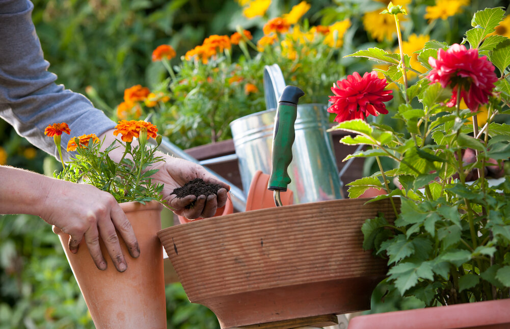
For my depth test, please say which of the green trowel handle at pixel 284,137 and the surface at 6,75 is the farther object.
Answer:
The surface at 6,75 is further.
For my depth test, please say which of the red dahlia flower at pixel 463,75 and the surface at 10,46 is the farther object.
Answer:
The surface at 10,46 is further.
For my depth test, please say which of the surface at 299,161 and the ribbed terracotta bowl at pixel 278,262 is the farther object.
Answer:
The surface at 299,161 is further.
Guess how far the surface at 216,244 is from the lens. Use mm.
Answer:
I'd estimate 1002 millimetres.
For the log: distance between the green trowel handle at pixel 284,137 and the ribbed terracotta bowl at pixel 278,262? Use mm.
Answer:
Roughly 180 millimetres in a straight line.
